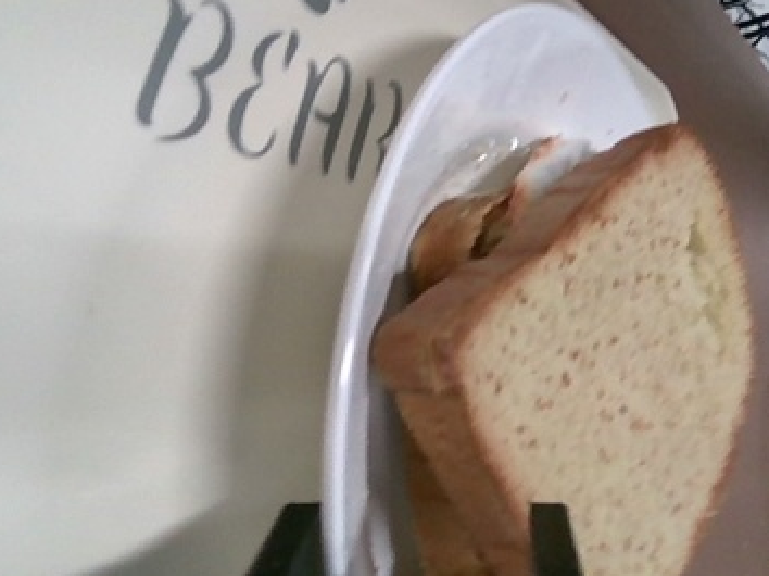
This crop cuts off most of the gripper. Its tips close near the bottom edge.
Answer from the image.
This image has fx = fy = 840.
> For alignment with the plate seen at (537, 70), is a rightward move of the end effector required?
Yep.
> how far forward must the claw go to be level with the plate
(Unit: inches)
3.3 inches.
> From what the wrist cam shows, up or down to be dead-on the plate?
Up.
